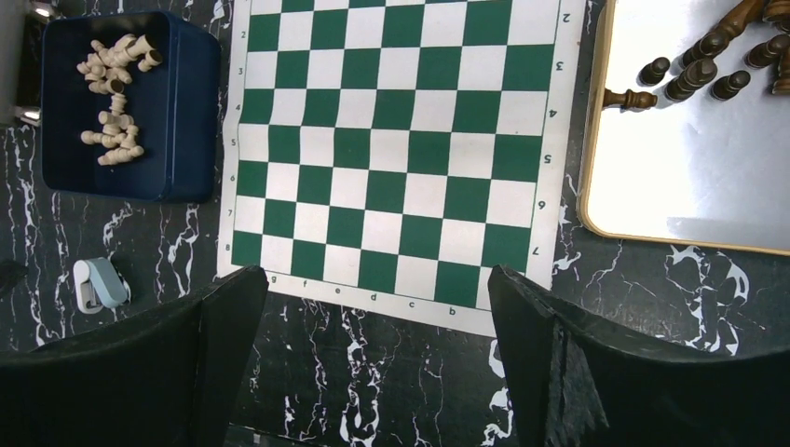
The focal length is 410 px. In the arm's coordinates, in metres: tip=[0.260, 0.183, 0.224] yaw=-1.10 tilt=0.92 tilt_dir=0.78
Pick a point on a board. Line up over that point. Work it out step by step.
Board: pixel (396, 125)
Going straight down, the gripper lands at: (472, 244)
Gap right in the picture ~ -0.067 m
Gap up in the picture ~ 0.106 m
Picture right, in the arm's axes = (cos(yaw), sin(yaw)) = (cos(-1.10), sin(-1.10)) = (0.454, -0.891)
Picture up, in the arm's axes = (-sin(yaw), cos(yaw)) = (0.891, 0.454)
Move = gap right * picture right + gap up * picture up = -0.067 * (0.454, -0.891) + 0.106 * (0.891, 0.454) = (0.064, 0.108) m
Target = tip + move = (0.260, 0.183) + (0.064, 0.108) = (0.324, 0.291) m
Length of the move = sqrt(0.064**2 + 0.108**2) = 0.126 m
Already lined up (within 0.02 m)? 0.126 >= 0.02, so no
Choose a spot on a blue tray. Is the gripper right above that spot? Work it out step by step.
Blue tray: pixel (171, 93)
Going straight down, the gripper lands at: (472, 244)
Gap right in the picture ~ -0.269 m
Gap up in the picture ~ 0.141 m
Picture right, in the arm's axes = (cos(yaw), sin(yaw)) = (cos(-1.10), sin(-1.10)) = (0.454, -0.891)
Picture up, in the arm's axes = (-sin(yaw), cos(yaw)) = (0.891, 0.454)
Move = gap right * picture right + gap up * picture up = -0.269 * (0.454, -0.891) + 0.141 * (0.891, 0.454) = (0.004, 0.304) m
Target = tip + move = (0.260, 0.183) + (0.004, 0.304) = (0.264, 0.487) m
Length of the move = sqrt(0.004**2 + 0.304**2) = 0.304 m
Lined up (within 0.02 m)? 0.304 >= 0.02, so no
